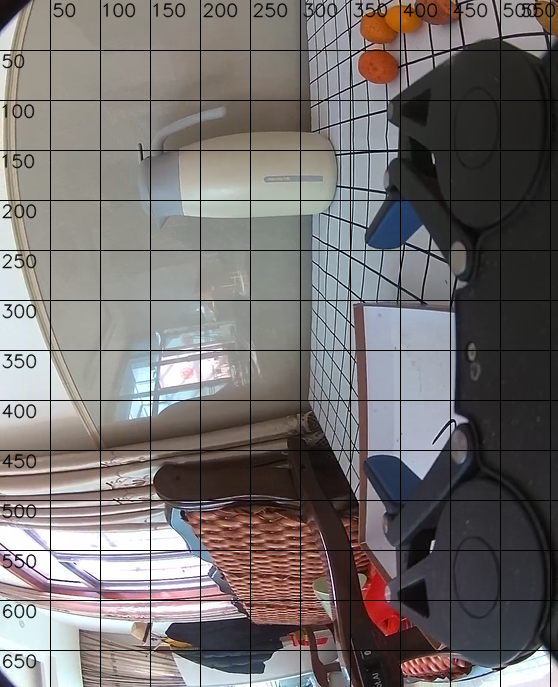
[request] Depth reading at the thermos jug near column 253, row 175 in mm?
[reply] 367
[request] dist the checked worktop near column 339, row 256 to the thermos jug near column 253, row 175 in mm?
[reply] 167
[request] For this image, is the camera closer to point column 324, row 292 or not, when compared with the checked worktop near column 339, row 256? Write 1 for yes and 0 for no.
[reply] 0
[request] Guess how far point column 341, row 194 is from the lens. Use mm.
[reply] 397
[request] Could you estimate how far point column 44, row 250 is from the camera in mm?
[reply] 444
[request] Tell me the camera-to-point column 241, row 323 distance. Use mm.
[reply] 632
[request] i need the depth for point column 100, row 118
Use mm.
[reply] 358
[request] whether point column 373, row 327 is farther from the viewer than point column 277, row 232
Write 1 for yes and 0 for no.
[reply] 0
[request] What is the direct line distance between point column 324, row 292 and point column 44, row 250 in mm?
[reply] 527
